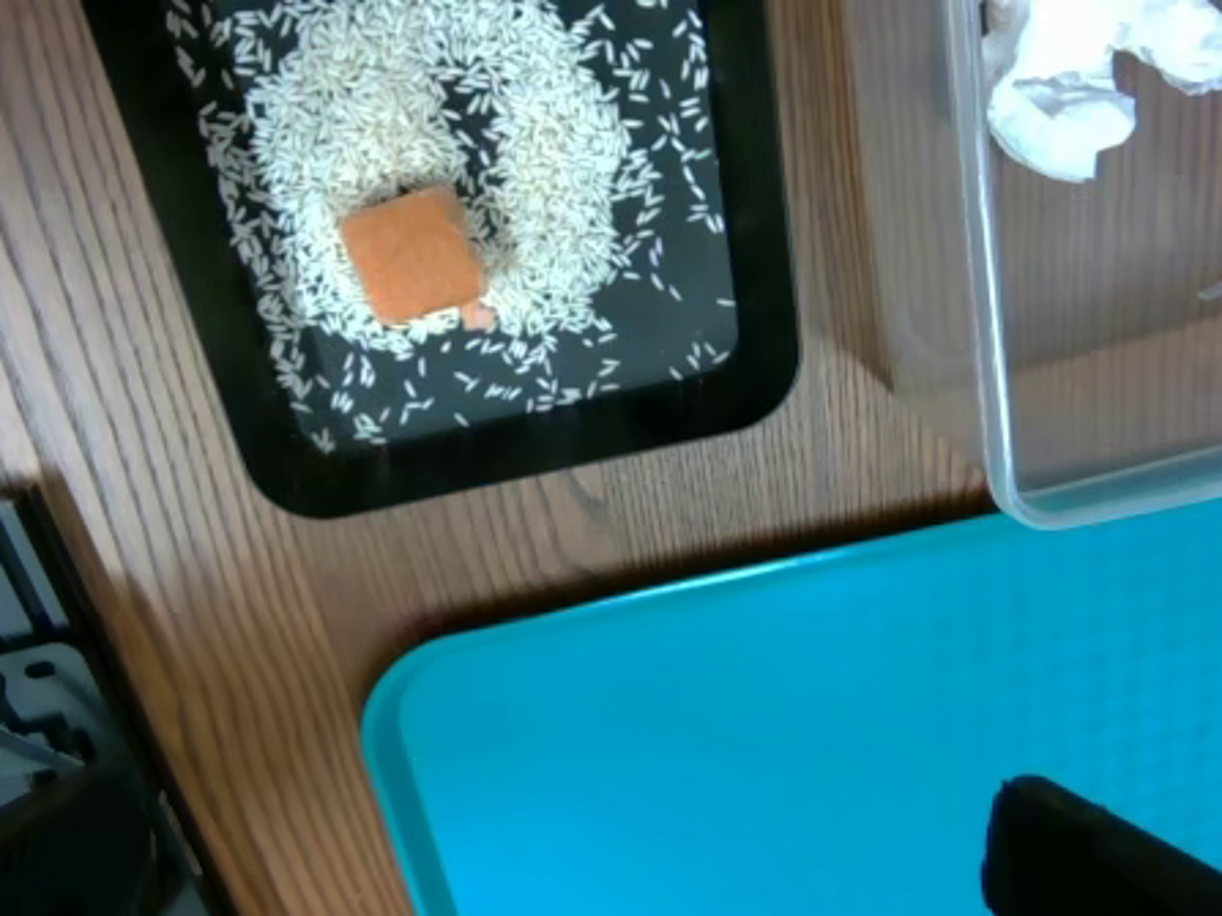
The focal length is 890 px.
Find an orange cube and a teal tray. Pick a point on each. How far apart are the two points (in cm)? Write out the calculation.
Orange cube: pixel (405, 236), depth ~ 28.0 cm
Teal tray: pixel (690, 764), depth ~ 39.5 cm
Difference across the image ~ 22.7 cm
Depth difference = 39.5 - 28.0 = 11.5 cm
Distance = sqrt(difference across the image**2 + depth difference**2) = sqrt(22.7**2 + 11.5**2) = 25.4 cm
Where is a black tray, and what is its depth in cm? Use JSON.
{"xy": [356, 479], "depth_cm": 32.5}
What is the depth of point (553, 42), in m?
0.28
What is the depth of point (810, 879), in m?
0.43
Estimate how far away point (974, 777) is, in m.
0.41
